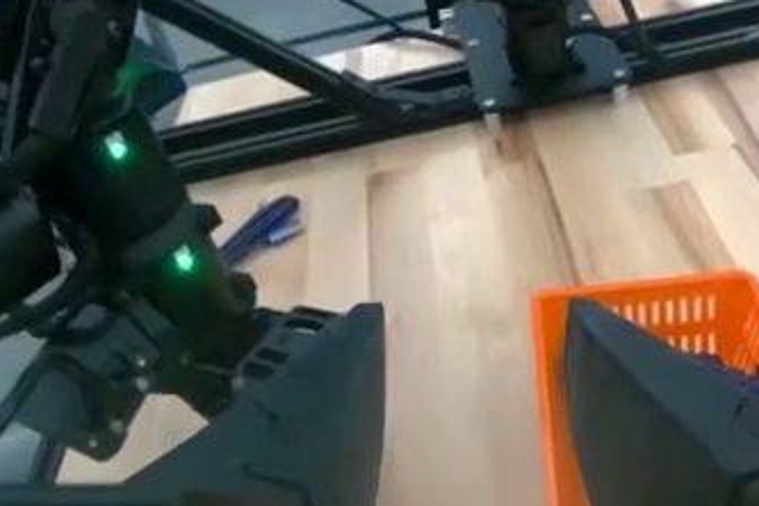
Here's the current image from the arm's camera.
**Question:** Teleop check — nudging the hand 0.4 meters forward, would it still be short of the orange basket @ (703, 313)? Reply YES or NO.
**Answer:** NO.

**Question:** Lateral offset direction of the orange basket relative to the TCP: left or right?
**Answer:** Right.

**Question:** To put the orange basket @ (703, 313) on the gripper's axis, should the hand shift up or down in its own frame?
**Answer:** Down.

